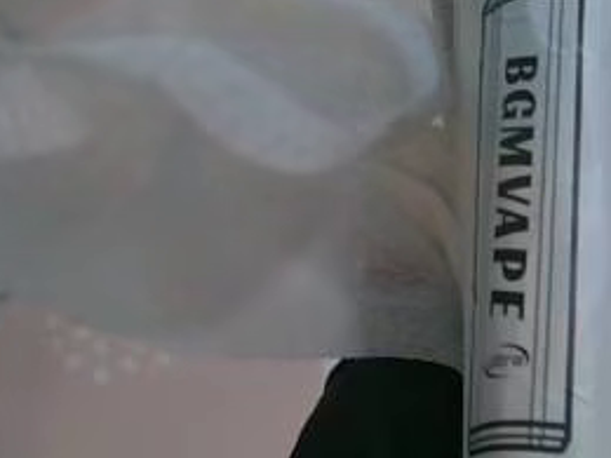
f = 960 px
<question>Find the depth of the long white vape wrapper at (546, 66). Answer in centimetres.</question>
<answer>around 7.2 centimetres</answer>
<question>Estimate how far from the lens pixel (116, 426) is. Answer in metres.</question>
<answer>around 0.384 metres</answer>
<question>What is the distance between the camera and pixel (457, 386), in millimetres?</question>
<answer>around 74 millimetres</answer>
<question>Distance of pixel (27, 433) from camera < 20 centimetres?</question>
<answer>no</answer>
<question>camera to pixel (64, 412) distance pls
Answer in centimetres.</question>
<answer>around 38.8 centimetres</answer>
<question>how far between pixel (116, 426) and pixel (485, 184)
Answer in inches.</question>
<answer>around 13.1 inches</answer>
